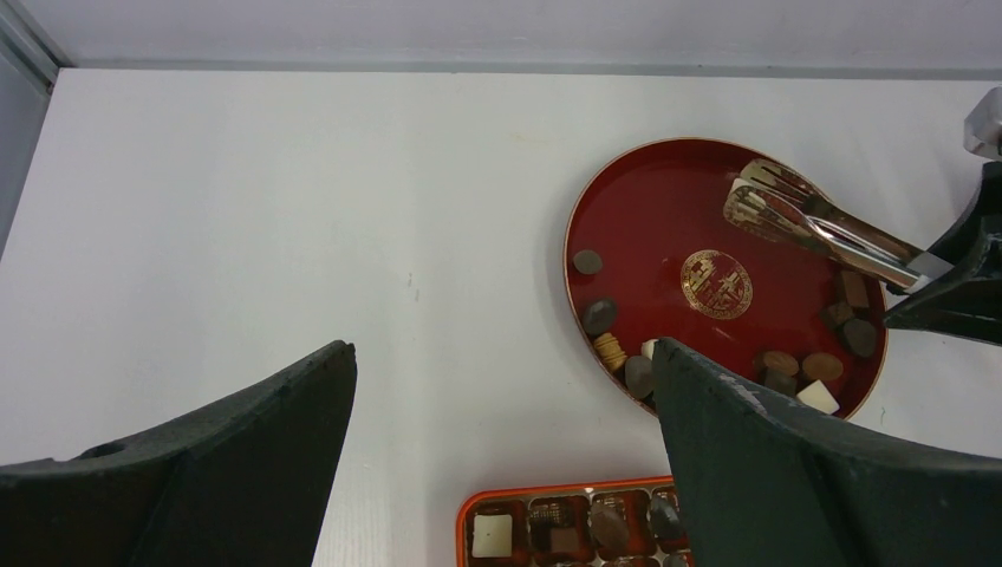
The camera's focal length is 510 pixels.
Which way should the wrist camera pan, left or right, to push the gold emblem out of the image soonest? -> left
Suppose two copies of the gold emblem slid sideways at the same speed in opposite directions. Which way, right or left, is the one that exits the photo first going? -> right
